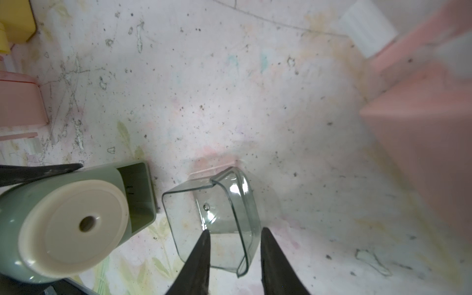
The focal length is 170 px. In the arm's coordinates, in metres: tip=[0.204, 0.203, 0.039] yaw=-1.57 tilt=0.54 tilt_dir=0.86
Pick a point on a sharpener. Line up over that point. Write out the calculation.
Sharpener: at (69, 225)
Going straight down, the gripper lands at: (248, 217)
Gap right in the image ≈ -0.093 m
Gap up in the image ≈ 0.003 m
Image right, in the arm's axes = (cos(yaw), sin(yaw)) = (cos(-1.57), sin(-1.57)) = (0.001, -1.000)
Image up, in the arm's axes = (-sin(yaw), cos(yaw)) = (1.000, 0.001)
Move = gap right · image right + gap up · image up = -0.093 · (0.001, -1.000) + 0.003 · (1.000, 0.001) = (0.003, 0.093) m
Goal = tip + move = (0.204, 0.203) + (0.003, 0.093) = (0.207, 0.296) m
Distance to move = √(0.003² + 0.093²) = 0.093 m
Lined up already (within 0.02 m)? 0.093 ≥ 0.02, so no
